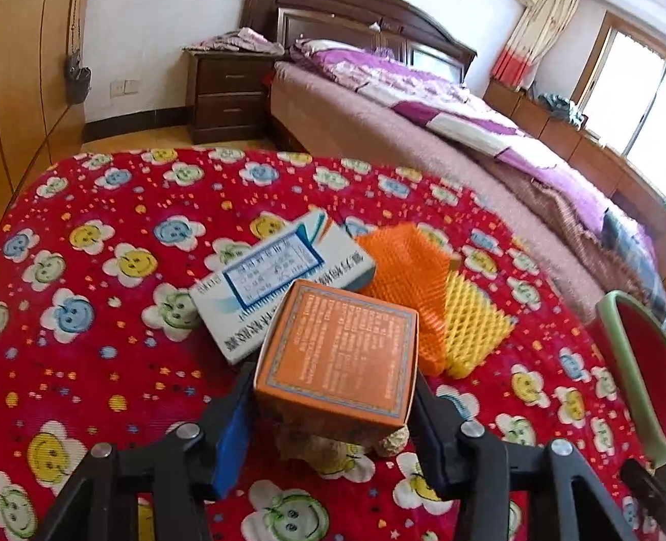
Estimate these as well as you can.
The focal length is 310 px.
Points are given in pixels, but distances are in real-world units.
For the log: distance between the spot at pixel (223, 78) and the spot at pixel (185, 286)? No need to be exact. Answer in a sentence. Measured point to point, the spot at pixel (223, 78) and the spot at pixel (185, 286) are 1.55m apart.
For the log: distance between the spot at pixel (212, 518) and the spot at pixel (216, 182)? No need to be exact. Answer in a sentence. Measured point to point, the spot at pixel (212, 518) and the spot at pixel (216, 182) are 0.26m apart.
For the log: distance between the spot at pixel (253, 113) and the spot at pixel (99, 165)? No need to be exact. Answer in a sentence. Measured point to point, the spot at pixel (253, 113) and the spot at pixel (99, 165) are 1.47m apart.
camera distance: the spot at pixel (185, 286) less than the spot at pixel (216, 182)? Yep
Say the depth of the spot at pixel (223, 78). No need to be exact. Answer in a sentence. The spot at pixel (223, 78) lies at roughly 1.29m from the camera.
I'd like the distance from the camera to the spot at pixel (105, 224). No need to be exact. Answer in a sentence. The distance between the lens and the spot at pixel (105, 224) is 0.20m.
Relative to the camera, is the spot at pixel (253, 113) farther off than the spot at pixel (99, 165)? Yep
